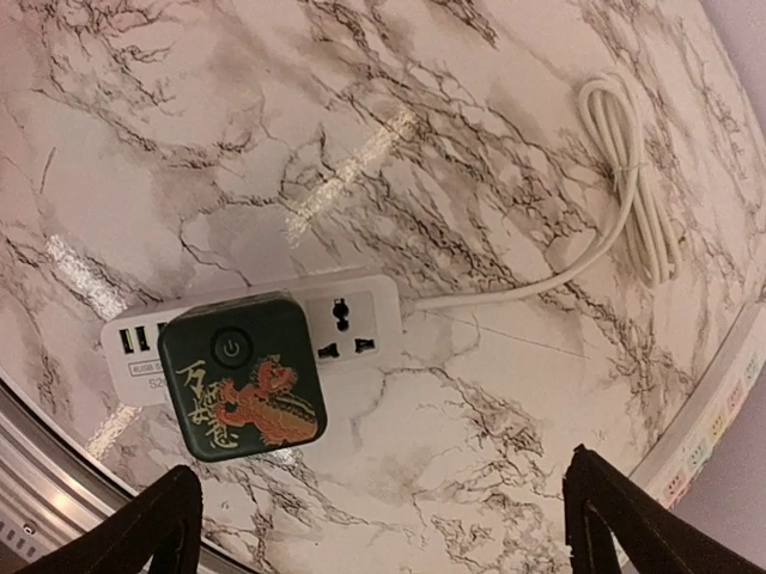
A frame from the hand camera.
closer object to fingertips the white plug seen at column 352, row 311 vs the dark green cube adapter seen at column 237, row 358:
the dark green cube adapter
